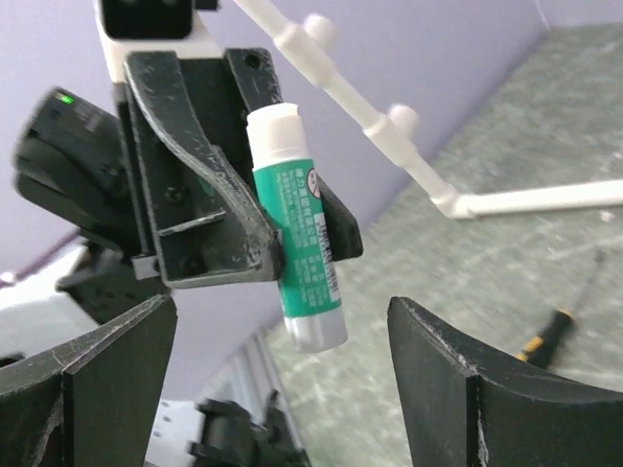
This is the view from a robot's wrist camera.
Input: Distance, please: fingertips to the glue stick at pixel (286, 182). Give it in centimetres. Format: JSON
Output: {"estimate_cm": 4.1}
